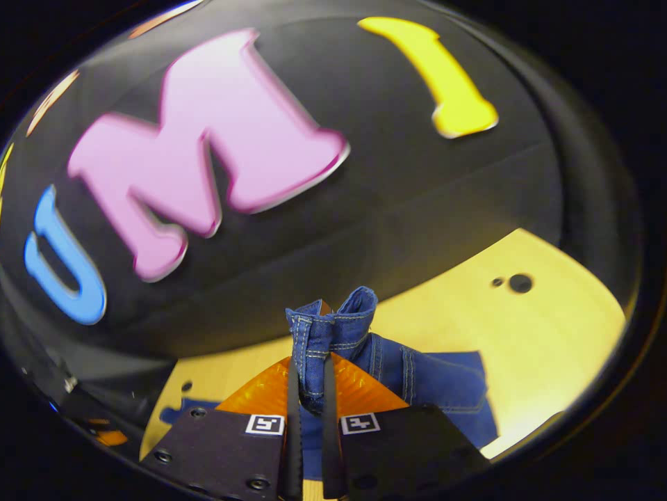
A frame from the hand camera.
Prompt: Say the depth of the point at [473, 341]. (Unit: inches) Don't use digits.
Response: eleven inches

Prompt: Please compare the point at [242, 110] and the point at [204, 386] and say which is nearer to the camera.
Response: the point at [242, 110]

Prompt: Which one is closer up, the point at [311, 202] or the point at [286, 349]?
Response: the point at [311, 202]

